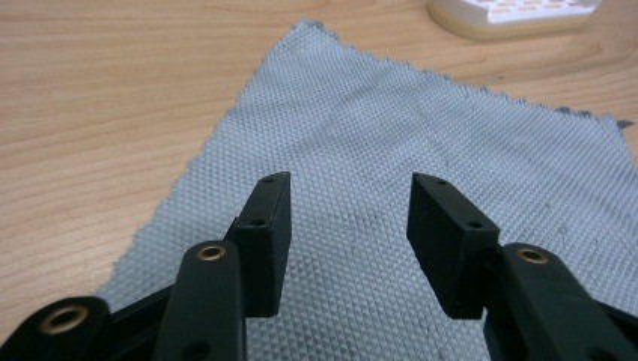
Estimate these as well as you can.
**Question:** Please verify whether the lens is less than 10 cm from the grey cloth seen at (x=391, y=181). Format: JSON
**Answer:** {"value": false}

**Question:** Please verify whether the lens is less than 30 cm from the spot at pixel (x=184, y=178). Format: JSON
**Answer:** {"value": true}

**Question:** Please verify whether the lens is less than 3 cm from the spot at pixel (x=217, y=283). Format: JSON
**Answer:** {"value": false}

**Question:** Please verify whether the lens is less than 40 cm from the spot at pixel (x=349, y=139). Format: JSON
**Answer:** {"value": true}

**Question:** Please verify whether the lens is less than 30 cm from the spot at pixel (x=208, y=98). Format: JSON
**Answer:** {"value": true}

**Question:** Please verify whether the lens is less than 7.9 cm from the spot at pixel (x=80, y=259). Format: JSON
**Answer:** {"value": false}

